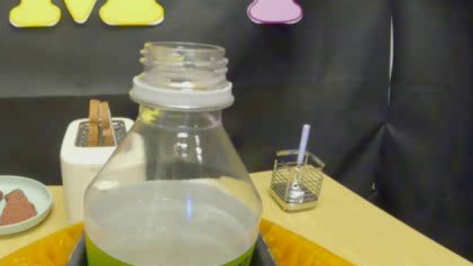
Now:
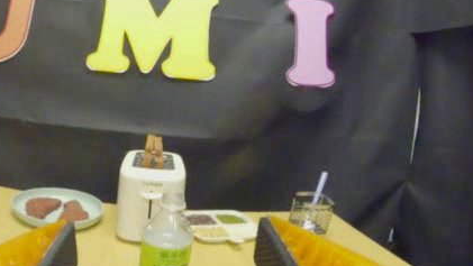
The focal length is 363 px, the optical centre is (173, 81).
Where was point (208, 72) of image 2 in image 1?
[155, 15]
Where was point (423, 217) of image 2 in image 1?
[407, 163]
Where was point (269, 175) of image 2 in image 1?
[236, 130]
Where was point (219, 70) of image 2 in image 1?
[168, 11]
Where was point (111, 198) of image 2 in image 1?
[57, 179]
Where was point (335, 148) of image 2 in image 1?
[306, 92]
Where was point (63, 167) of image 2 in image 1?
out of view
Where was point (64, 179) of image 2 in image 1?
[3, 162]
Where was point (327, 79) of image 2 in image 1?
[294, 14]
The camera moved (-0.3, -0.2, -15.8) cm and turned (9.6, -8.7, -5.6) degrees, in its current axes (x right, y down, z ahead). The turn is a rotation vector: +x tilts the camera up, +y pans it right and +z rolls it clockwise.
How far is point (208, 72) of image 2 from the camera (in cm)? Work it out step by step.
Same point in image 1: (155, 15)
Lens distortion: too large to triangulate
Estimated depth ≈ 97.8 cm
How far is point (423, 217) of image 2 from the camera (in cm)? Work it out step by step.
Same point in image 1: (407, 163)
Lens distortion: too large to triangulate
Estimated depth ≈ 87.7 cm
